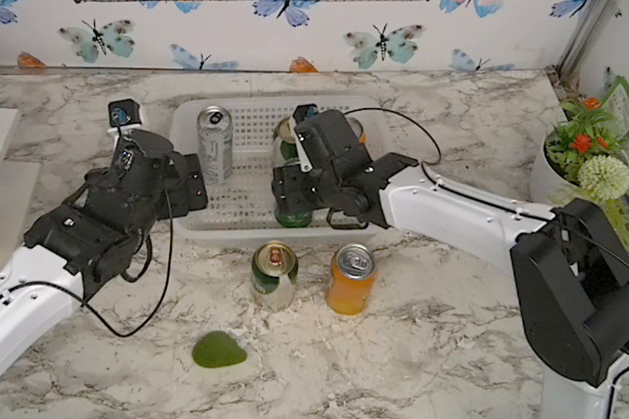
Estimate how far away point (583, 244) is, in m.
0.545
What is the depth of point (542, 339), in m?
0.525
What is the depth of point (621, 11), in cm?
111.0
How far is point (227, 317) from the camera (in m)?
0.914
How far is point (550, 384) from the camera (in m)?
0.580
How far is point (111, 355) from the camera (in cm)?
88.3
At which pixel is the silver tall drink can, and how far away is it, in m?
(215, 123), 0.959 m
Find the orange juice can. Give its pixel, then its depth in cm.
(352, 267), 84.5 cm
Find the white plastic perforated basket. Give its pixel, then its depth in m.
(240, 208), 1.029 m
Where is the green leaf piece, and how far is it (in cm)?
(211, 350), 86.9 cm
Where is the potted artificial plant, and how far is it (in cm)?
(588, 157), 91.0 cm
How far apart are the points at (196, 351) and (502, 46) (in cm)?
80.8
